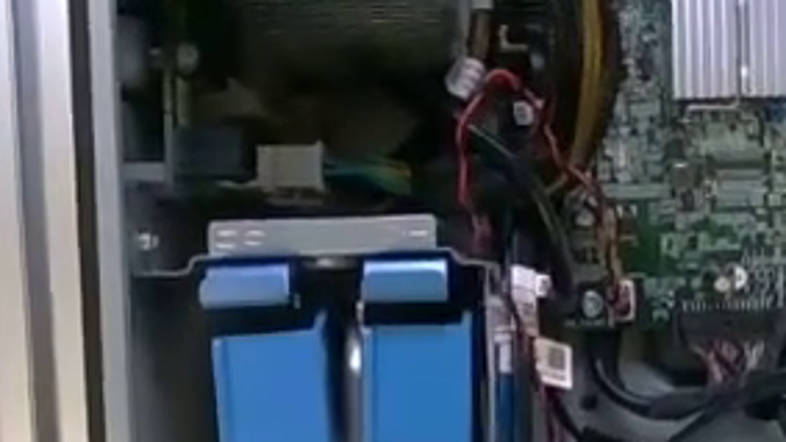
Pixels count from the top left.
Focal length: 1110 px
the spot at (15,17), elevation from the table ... 0.0 inches
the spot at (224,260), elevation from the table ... 6.0 inches
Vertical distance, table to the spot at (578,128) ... 2.8 inches
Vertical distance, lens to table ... 14.4 inches
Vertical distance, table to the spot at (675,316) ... 0.7 inches
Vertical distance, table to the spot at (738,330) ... 0.7 inches
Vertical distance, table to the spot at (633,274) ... 0.6 inches
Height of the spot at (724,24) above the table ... 0.9 inches
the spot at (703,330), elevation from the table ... 0.8 inches
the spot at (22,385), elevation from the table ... 0.0 inches
